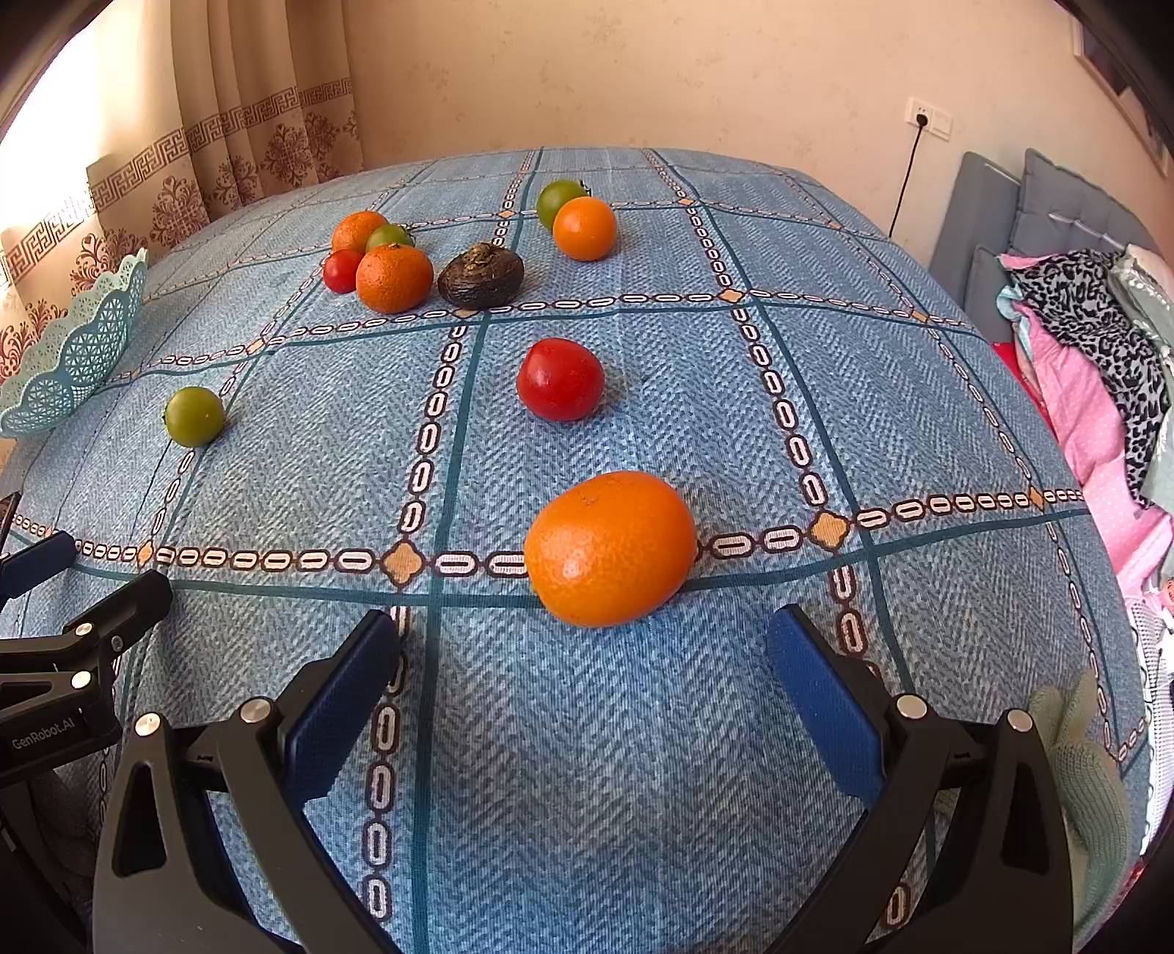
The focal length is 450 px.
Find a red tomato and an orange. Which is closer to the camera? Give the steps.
Red tomato: pixel (560, 379), depth ≈ 13.9 cm
Orange: pixel (609, 548), depth ≈ 9.5 cm
Depths: 9.5 < 13.9
Closer to the camera: orange
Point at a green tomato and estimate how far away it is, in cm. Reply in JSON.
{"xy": [560, 190], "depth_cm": 22.9}
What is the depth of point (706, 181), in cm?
29.8
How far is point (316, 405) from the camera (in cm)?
16.3
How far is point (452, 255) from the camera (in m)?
0.232
